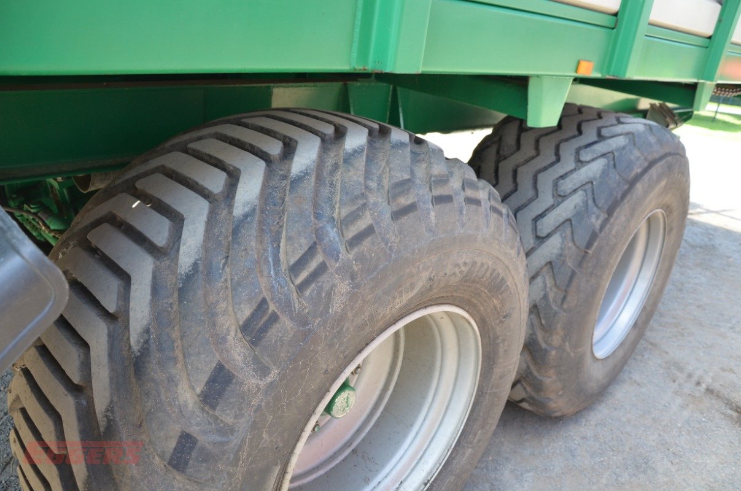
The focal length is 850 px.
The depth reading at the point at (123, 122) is 8.7 feet.
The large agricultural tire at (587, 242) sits 10.5 feet from the camera.
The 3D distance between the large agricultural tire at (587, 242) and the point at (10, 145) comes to 6.6 feet.
